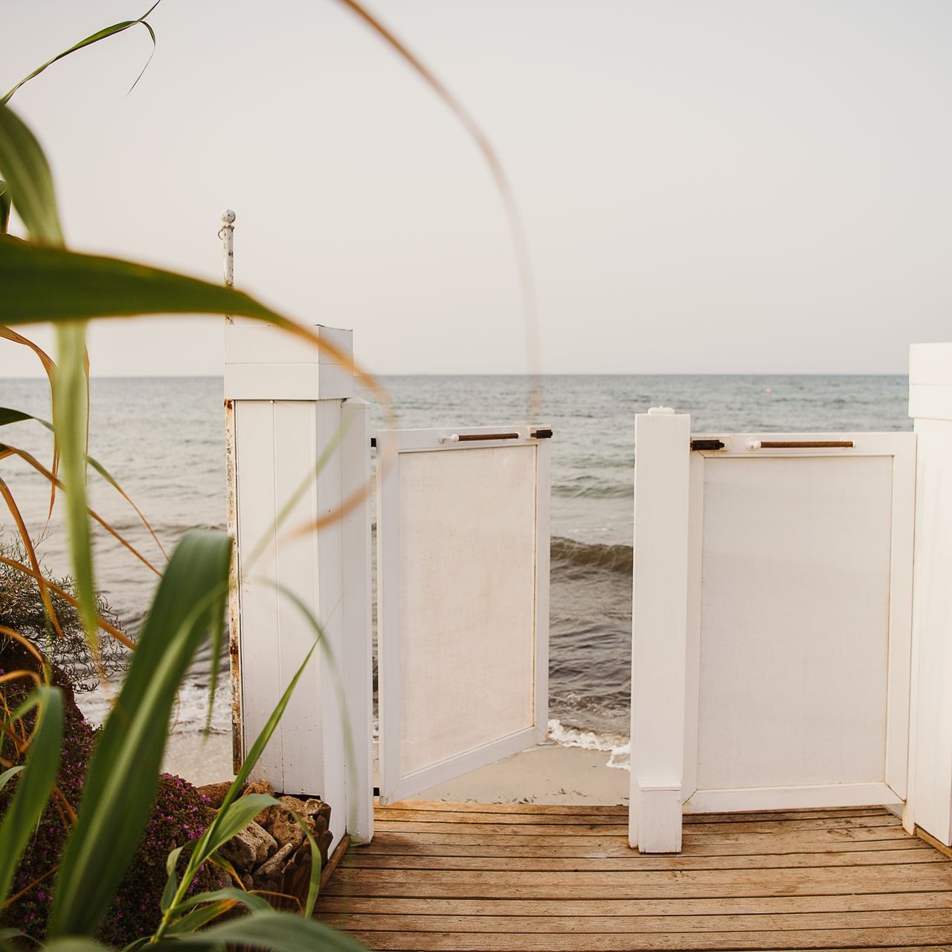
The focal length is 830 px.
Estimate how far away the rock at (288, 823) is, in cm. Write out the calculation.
Edges: (255, 819), (327, 819)
Real span ≈ 19.3 cm
Apparent span = 327 − 255 = 72 px
Depth = focal length × real span / apparent span = 830 × 19.3 / 72 = 222.5 cm
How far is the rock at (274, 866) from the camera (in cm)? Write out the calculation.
Edges: (292, 841), (273, 891)
Real span ≈ 13.2 cm
Apparent span = √((292 − 273)² + (891 − 841)²) = 53 px
Depth = focal length × real span / apparent span = 830 × 13.2 / 53 = 206.7 cm
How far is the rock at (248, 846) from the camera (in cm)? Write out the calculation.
Edges: (232, 863), (267, 832)
Real span ≈ 11.5 cm
Apparent span = √((267 − 232)² + (863 − 832)²) = 47 px
Depth = focal length × real span / apparent span = 830 × 11.5 / 47 = 203.1 cm
